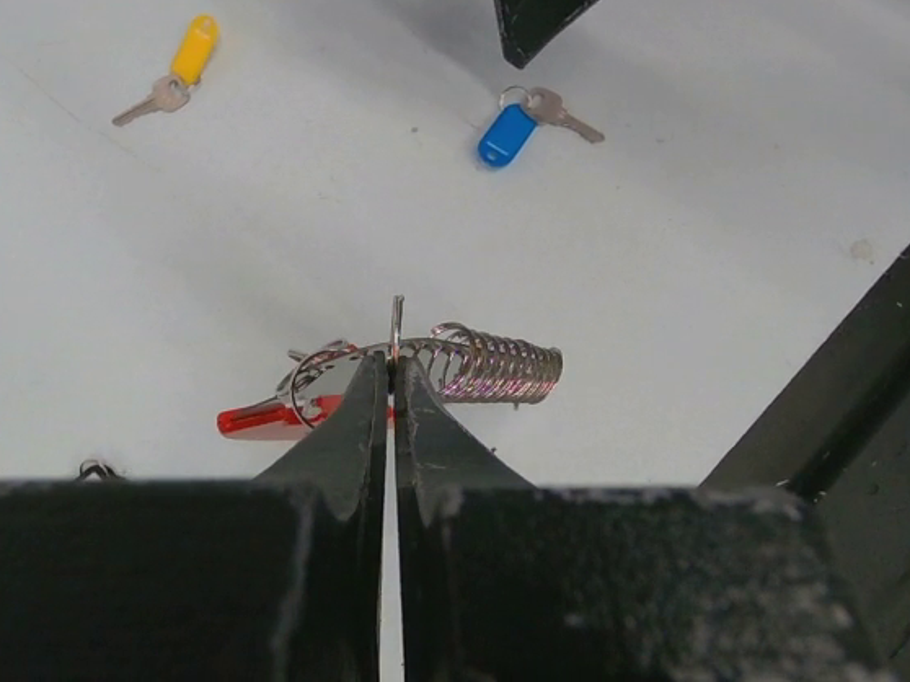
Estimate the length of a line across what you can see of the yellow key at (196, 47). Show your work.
Real span ≈ 4.4 cm
Edges: (182, 79), (211, 17)
Span in pixels = √((211 - 182)² + (79 - 17)²) = 68 px
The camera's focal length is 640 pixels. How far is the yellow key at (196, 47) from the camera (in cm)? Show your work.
Depth = focal length × real span / span in pixels = 640 × 4.4 / 68 = 41.4 cm
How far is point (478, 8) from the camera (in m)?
0.411
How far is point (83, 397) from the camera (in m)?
0.357
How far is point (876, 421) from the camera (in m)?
0.313
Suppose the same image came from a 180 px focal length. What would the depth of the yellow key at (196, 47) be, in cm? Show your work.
Depth = focal length × real span / span in pixels = 180 × 4.4 / 68 = 11.6 cm
